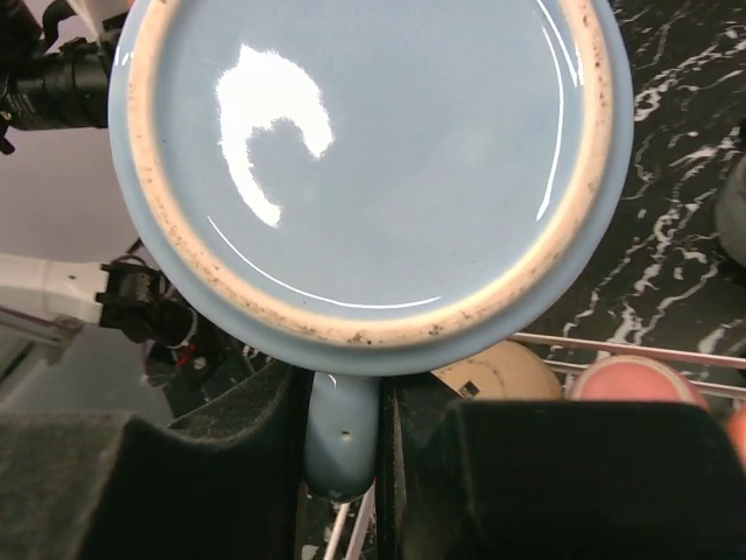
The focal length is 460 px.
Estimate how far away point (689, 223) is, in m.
0.401
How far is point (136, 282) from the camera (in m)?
0.586
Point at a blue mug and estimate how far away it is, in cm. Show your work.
Position in the image: (371, 186)
Endpoints: (149, 249), (593, 249)
Apparent span = 593 - 149 = 444 px
True span: about 8.9 cm
Distance from the camera = focal length * true span / apparent span = 460 * 8.9 / 444 = 9.2 cm
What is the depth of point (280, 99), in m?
0.093
